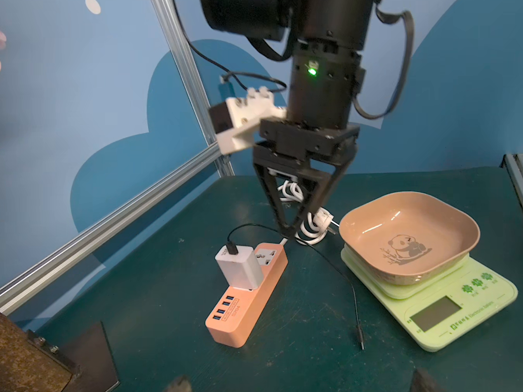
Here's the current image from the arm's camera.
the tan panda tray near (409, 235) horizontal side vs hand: Right
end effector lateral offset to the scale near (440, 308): 15 cm to the right
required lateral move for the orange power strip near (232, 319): Left
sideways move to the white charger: 7 cm to the left
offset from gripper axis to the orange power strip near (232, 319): 8 cm to the left / 14 cm down
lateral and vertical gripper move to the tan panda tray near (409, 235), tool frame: 15 cm to the right / 8 cm down
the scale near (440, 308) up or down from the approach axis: Down
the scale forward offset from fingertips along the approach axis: 15 cm
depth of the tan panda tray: 35 cm
